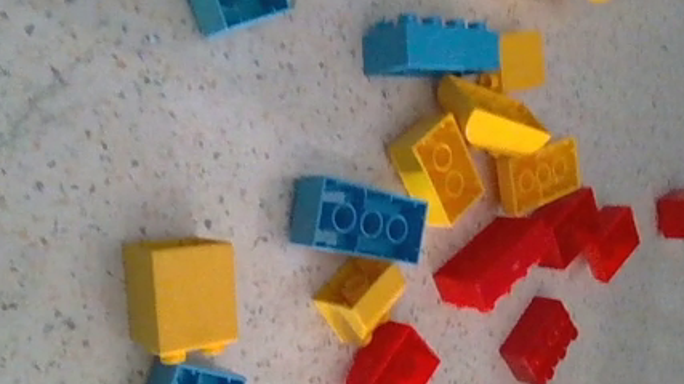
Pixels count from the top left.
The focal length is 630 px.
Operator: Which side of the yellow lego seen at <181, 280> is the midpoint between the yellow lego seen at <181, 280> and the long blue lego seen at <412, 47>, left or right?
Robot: Right
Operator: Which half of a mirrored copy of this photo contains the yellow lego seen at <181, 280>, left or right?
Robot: Right
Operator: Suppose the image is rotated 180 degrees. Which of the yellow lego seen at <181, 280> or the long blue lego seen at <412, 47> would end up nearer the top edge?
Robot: The yellow lego
